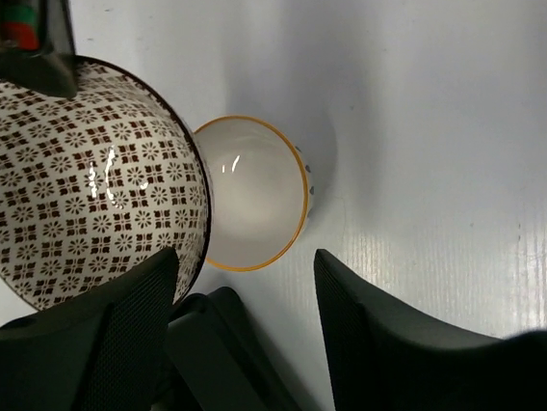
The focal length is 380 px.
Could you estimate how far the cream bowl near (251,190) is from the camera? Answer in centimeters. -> around 32.2 cm
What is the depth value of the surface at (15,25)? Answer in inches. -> around 2.9 in
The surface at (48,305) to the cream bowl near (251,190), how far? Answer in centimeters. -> around 18.5 cm
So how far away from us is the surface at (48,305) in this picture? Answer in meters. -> around 0.170 m
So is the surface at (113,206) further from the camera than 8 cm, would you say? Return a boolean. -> true
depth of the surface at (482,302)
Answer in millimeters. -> around 260 mm
